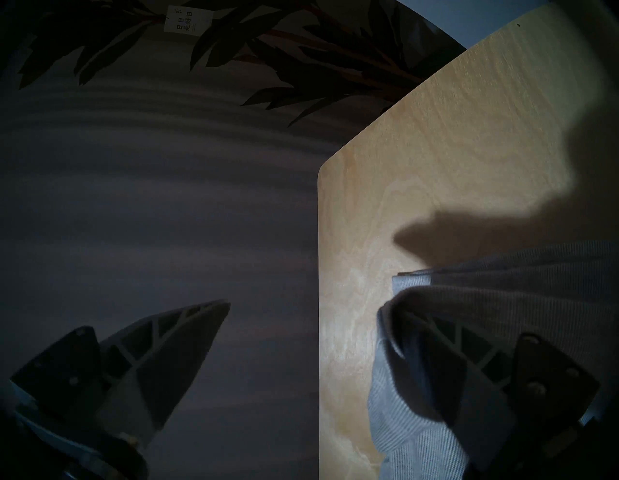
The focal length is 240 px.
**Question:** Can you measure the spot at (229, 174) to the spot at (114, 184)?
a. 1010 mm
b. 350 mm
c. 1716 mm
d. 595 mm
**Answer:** b

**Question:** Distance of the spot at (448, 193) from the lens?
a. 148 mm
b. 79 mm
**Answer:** a

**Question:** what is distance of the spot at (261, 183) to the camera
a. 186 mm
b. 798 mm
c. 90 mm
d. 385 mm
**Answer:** b

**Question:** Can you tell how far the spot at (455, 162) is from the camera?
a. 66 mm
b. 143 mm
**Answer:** b

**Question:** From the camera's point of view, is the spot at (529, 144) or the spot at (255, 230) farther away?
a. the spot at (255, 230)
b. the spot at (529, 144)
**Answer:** a

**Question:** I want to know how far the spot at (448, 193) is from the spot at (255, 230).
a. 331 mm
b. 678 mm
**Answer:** b

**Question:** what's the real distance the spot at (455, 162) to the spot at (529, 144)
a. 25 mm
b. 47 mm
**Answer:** b

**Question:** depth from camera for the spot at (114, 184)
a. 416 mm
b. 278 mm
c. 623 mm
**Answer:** c

